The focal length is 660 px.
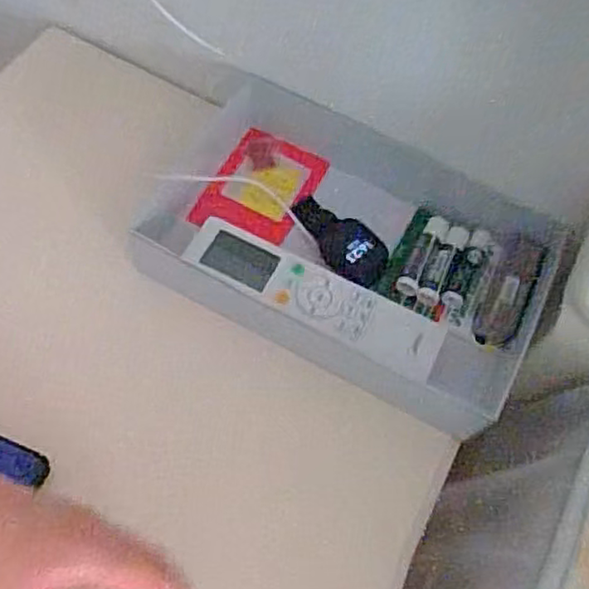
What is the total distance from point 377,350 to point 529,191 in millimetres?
159

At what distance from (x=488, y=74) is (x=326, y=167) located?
0.443 ft

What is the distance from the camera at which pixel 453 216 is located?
49.9 centimetres

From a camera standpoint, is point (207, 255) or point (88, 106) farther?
point (88, 106)

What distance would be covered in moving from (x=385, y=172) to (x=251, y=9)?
0.490ft

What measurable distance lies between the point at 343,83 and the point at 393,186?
85mm

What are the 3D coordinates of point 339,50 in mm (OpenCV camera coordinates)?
(31, -169, 461)

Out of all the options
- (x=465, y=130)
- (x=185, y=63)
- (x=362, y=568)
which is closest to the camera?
(x=362, y=568)

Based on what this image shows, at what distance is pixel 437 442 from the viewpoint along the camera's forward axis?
0.436m

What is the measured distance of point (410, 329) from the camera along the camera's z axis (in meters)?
0.451

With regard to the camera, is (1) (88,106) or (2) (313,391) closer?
(2) (313,391)

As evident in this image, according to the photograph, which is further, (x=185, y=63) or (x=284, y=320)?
(x=185, y=63)

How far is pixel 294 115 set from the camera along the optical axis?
19.59 inches

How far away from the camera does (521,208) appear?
47.8cm

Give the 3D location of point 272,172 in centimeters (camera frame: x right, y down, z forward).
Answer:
(-1.7, -9.2, 50.4)

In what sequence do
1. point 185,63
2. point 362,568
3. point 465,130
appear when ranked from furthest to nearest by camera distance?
1. point 185,63
2. point 465,130
3. point 362,568

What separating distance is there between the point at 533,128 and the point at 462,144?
4.8cm

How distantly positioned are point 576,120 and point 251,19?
231 mm

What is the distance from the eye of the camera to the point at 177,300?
46.1 centimetres

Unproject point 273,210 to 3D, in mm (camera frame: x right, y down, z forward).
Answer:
(-16, -63, 499)

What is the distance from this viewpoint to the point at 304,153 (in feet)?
1.671

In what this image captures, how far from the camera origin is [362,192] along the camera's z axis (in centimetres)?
51.4

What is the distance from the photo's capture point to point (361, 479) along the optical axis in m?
0.440
